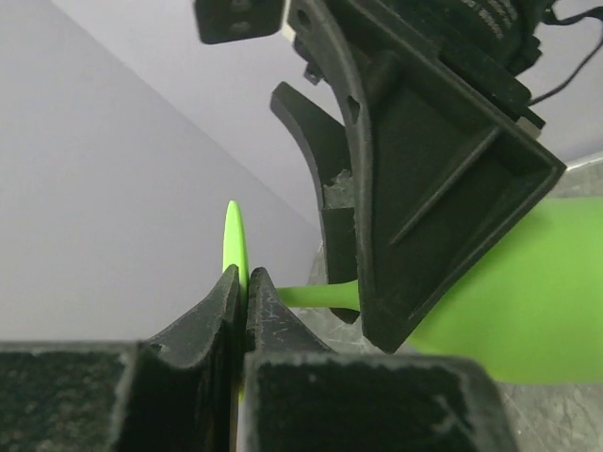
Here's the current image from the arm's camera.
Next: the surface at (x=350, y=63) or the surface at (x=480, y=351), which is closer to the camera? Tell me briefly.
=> It's the surface at (x=350, y=63).
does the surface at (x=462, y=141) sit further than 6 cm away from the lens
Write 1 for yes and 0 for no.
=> 1
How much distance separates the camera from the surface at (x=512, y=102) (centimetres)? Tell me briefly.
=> About 14.0 cm.
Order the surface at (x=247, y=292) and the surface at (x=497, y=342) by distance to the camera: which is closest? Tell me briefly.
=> Should be the surface at (x=247, y=292).
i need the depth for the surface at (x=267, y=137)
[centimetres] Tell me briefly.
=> Approximately 83.0 cm.
